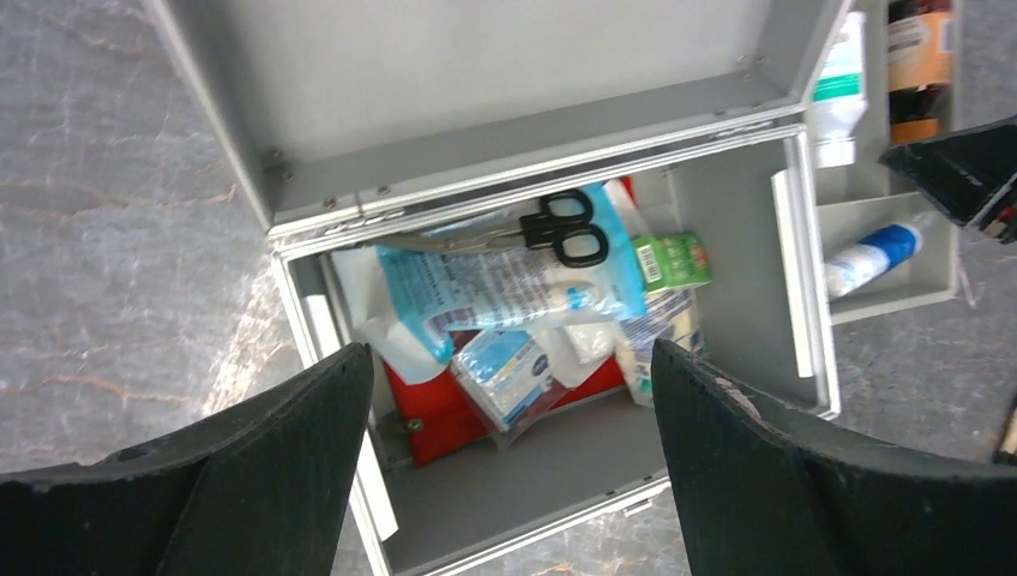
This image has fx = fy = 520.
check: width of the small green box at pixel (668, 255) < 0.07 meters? yes
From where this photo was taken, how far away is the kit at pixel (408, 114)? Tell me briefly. I'd estimate 0.222 meters.
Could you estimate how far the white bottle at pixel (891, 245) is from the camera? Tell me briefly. 0.391 meters.
